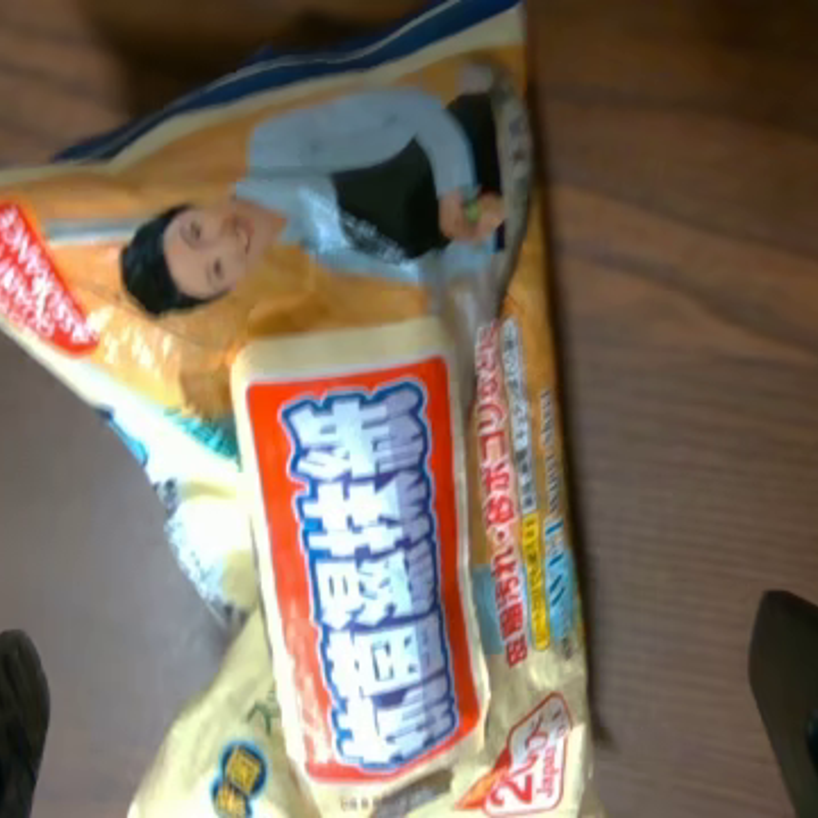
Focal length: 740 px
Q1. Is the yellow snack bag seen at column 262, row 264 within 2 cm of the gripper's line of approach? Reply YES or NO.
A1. NO.

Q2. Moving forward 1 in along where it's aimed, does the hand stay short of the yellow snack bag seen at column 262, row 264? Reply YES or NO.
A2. YES.

